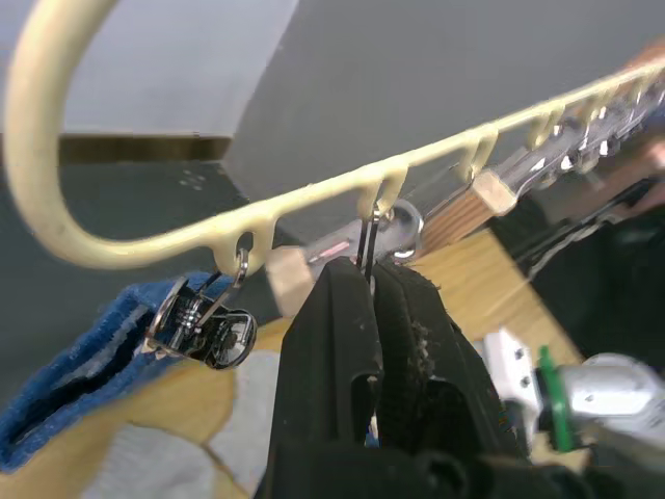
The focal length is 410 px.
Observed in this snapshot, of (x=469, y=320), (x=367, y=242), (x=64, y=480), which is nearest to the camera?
(x=367, y=242)

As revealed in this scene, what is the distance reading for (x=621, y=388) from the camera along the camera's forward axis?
11.82 inches

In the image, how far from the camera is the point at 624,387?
0.300m

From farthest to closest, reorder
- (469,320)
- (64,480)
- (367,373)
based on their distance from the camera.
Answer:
(469,320) → (64,480) → (367,373)

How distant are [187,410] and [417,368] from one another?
0.838ft

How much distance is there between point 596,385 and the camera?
0.304m

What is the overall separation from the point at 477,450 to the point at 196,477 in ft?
0.801

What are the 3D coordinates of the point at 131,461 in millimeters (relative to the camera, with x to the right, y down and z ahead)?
(-120, 126, 241)

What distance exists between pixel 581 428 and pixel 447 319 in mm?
311

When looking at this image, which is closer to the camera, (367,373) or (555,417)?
(367,373)

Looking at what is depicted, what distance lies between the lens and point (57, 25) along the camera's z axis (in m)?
0.066

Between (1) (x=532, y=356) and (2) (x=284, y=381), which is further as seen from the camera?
(1) (x=532, y=356)

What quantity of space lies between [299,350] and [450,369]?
2.5 centimetres

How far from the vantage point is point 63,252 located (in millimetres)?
81

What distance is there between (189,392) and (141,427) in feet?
0.121

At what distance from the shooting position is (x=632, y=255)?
0.836 m

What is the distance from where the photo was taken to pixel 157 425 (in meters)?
0.261

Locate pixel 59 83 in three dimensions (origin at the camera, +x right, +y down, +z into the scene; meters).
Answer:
(-0.050, -0.030, 0.074)

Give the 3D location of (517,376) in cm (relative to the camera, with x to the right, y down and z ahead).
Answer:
(13.5, 9.2, 29.4)

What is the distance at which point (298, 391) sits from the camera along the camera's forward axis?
63 mm

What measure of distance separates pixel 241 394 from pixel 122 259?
0.787ft

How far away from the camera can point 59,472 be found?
0.737ft
